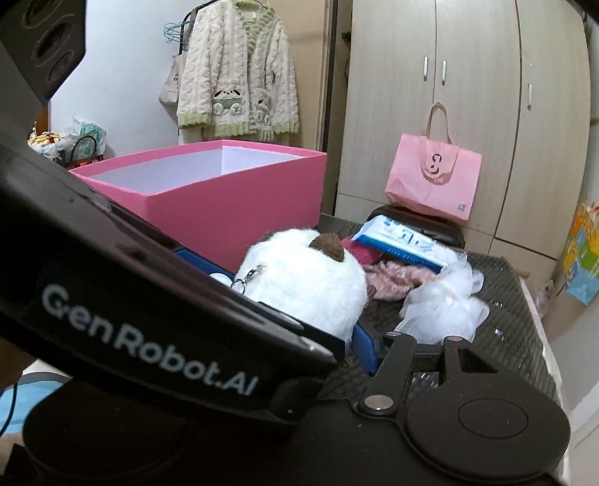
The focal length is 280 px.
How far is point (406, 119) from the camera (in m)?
0.91
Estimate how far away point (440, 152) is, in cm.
83.9
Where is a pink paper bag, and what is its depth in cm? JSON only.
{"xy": [433, 178], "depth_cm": 84.9}
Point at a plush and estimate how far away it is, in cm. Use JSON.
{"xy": [306, 276], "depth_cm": 12.4}
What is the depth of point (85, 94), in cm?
89.8
